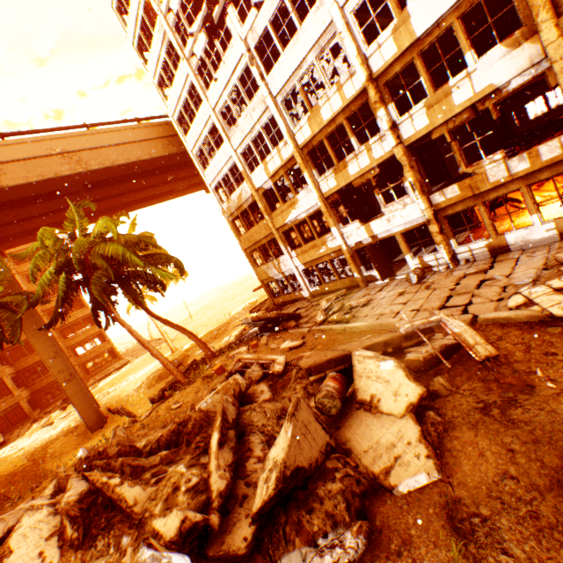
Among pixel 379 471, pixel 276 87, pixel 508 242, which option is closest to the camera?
pixel 379 471

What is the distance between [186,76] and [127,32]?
26.2 ft

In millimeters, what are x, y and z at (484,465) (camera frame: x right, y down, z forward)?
(2952, 2683, 4098)

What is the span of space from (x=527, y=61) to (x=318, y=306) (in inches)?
521

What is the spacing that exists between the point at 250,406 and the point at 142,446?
3.31m

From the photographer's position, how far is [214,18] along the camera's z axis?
15.8m

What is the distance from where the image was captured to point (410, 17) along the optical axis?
10.0 m

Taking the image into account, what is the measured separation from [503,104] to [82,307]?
58945mm

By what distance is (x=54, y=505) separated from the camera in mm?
5352

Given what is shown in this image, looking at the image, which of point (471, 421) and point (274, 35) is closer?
point (471, 421)

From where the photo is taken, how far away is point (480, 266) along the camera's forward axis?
11.0 meters

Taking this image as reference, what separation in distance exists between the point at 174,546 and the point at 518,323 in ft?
28.0

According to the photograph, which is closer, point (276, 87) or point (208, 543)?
point (208, 543)

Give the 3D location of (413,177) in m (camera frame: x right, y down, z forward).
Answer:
(5.65, -4.45, 12.02)

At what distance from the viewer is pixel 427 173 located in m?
23.9

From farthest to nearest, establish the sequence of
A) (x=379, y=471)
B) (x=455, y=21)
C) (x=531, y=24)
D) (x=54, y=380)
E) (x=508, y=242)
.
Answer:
(x=54, y=380) → (x=508, y=242) → (x=455, y=21) → (x=531, y=24) → (x=379, y=471)

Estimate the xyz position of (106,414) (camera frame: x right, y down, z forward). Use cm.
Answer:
(-1456, 1111, 2347)

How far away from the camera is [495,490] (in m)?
3.76

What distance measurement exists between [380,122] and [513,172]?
215 inches

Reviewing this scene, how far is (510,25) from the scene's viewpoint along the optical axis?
14844mm

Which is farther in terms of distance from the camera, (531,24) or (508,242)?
(508,242)

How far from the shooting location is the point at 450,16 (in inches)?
367

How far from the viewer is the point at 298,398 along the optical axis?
4.99 meters
